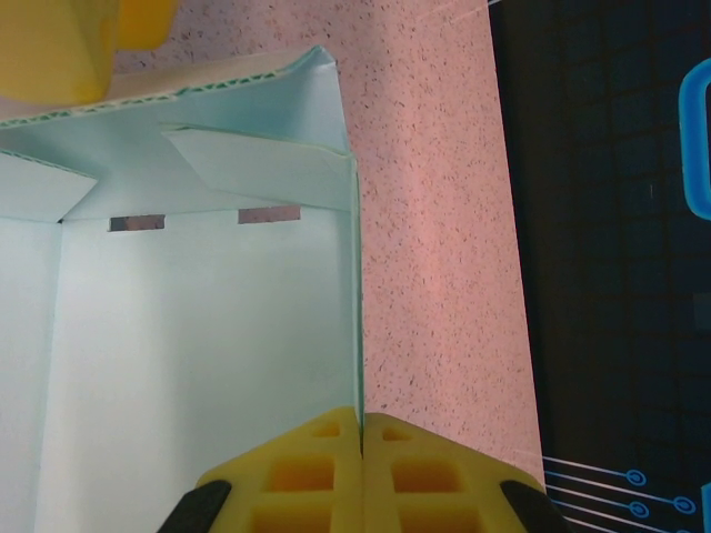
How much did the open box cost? Can't tell from the photo
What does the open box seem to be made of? It seems to be made of corrugated cardboard.
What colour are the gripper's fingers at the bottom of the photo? Yellow
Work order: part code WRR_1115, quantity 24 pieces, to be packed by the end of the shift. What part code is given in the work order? WRR_1115
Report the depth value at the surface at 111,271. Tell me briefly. It's roughly 14.7 cm from the lens.
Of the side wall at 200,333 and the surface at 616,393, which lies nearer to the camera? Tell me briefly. The side wall at 200,333, by the look of it.
